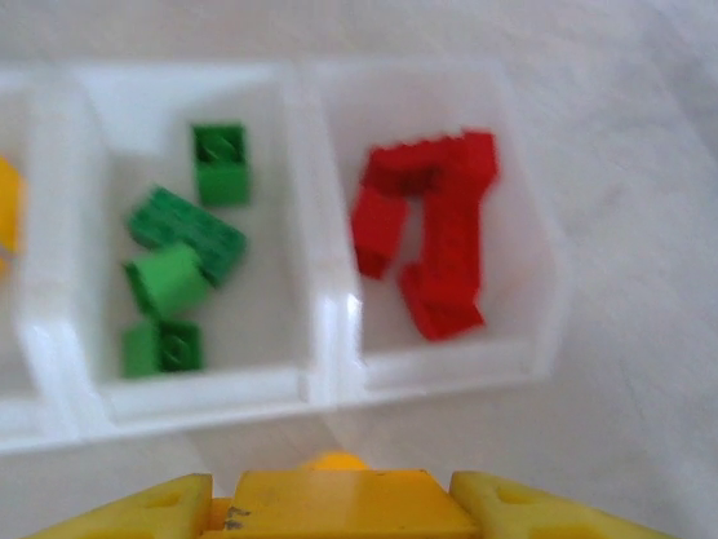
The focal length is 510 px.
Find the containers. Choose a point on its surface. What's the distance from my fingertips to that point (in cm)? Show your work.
Where the fingertips would meet: pixel (335, 504), depth ~ 9.3 cm
Containers: pixel (326, 330), depth ~ 23.0 cm
Ahead = object depth - fingertip depth = 23.0 - 9.3 = 13.7 cm
Right of the fingertips ~ -0.3 cm
Down from the fingertips ~ -2.7 cm
Total distance = sqrt(ahead**2 + right**2 + down**2) = sqrt(13.7**2 + (-0.3)**2 + (-2.7)**2) = 14.0 cm
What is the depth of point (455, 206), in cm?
28.8
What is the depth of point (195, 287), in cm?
27.3
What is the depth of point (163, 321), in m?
0.262
